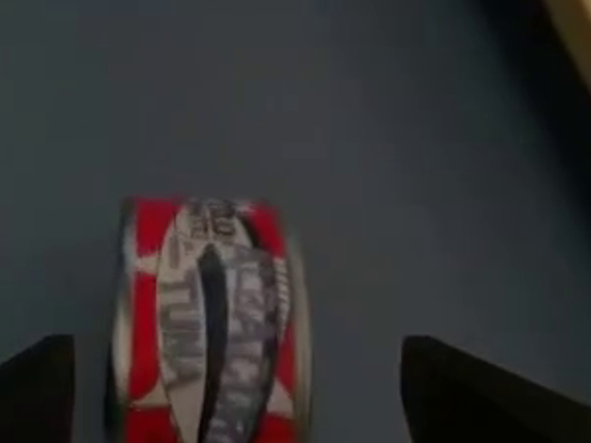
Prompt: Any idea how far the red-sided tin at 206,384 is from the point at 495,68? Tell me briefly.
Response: Roughly 6.6 inches.

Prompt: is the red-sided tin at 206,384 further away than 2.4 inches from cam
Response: yep

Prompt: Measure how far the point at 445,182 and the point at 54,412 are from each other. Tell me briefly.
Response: I'd say 6.3 inches.

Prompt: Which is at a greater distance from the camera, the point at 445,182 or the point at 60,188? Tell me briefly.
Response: That would be the point at 445,182.

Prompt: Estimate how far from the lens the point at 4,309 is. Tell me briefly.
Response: Around 6.7 inches.

